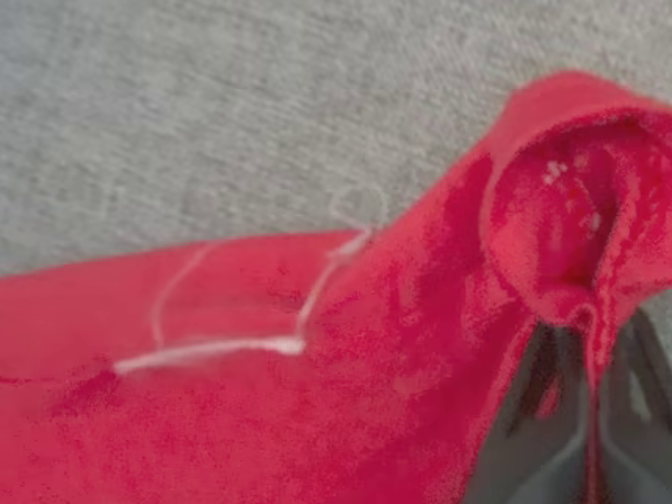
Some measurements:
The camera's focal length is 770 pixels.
From where this photo was taken, how far away is the surface at (411, 284) in inches?
=> 3.9 inches
the depth at the surface at (77, 500) in inches?
=> 5.0 inches
How far away from the viewer does the surface at (653, 252) sit in inches?
=> 3.4 inches
i need the depth for the surface at (663, 412)
(Unit: inches)
=> 2.9 inches
